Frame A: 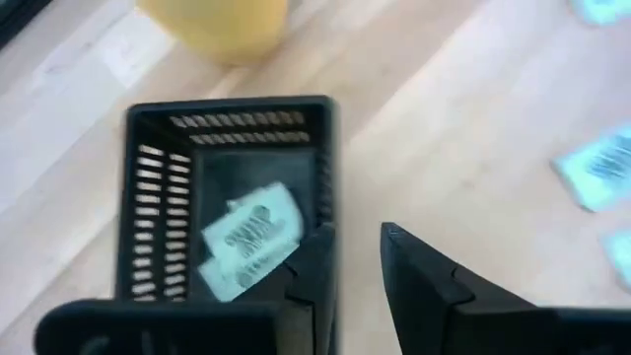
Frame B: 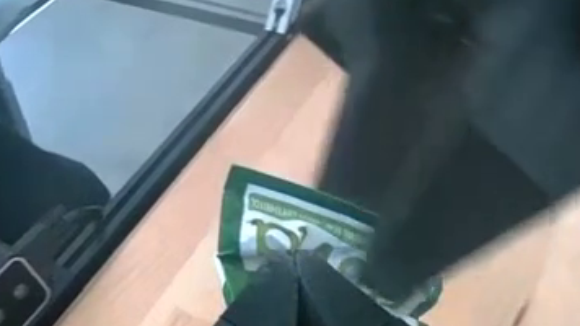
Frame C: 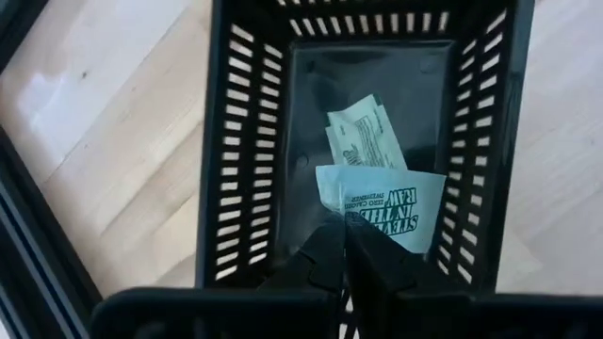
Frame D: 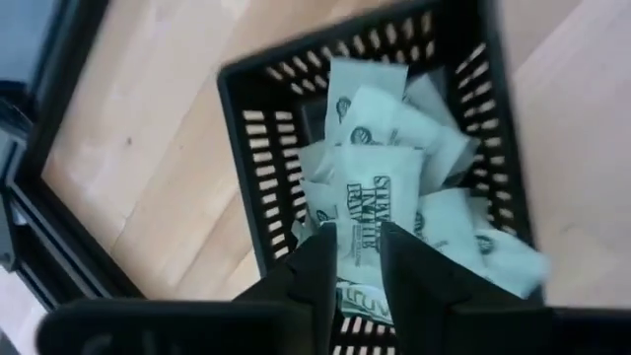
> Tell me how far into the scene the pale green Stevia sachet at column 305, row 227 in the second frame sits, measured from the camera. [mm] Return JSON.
{"result_mm": 127}
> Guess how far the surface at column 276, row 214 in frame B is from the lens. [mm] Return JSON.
{"result_mm": 127}
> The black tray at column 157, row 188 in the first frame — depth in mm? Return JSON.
{"result_mm": 188}
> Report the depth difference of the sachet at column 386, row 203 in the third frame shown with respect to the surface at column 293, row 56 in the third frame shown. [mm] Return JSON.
{"result_mm": -46}
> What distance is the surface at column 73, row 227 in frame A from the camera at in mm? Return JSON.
{"result_mm": 222}
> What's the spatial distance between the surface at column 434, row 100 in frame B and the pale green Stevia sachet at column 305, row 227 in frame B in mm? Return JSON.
{"result_mm": 51}
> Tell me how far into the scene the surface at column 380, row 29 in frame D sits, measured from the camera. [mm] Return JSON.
{"result_mm": 125}
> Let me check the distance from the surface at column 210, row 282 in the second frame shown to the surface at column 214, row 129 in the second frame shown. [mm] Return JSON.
{"result_mm": 139}
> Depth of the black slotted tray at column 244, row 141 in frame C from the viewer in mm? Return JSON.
{"result_mm": 147}
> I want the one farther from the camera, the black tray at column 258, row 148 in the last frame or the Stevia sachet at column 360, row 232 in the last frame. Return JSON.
{"result": "black tray"}
